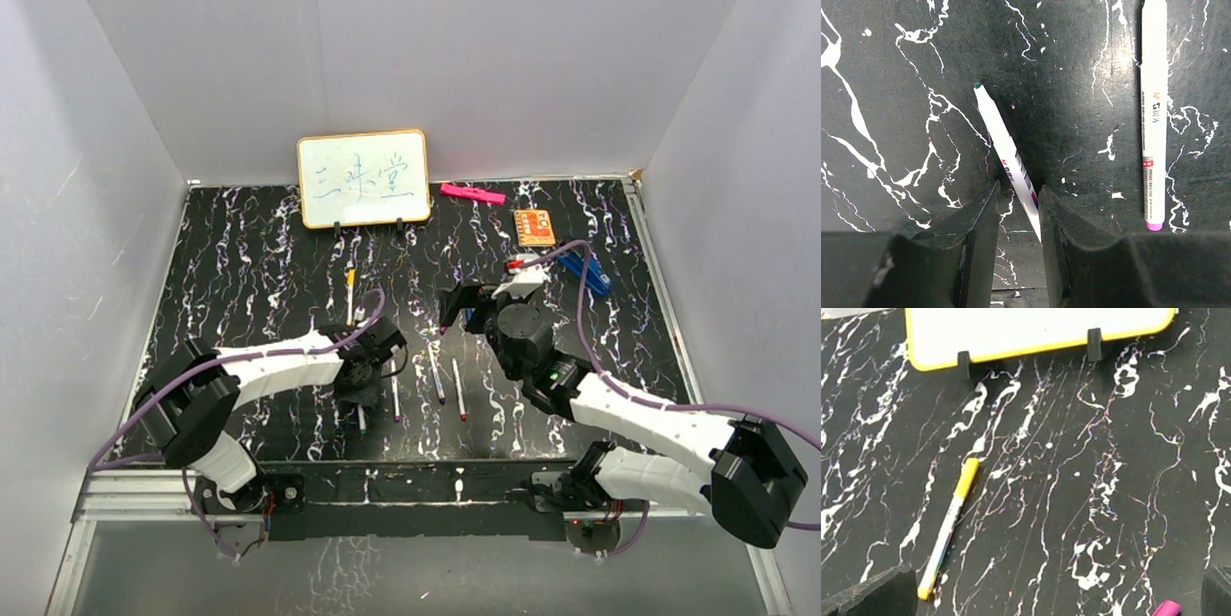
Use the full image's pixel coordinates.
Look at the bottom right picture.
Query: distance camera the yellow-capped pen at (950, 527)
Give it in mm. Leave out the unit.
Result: 443
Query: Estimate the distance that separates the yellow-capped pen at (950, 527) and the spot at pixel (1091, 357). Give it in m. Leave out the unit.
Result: 0.205
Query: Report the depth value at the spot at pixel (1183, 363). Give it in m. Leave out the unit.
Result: 0.449
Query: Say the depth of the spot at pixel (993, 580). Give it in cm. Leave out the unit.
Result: 39.7
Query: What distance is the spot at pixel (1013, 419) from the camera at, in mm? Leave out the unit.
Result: 501
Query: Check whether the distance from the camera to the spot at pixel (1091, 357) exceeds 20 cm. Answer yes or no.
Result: Yes
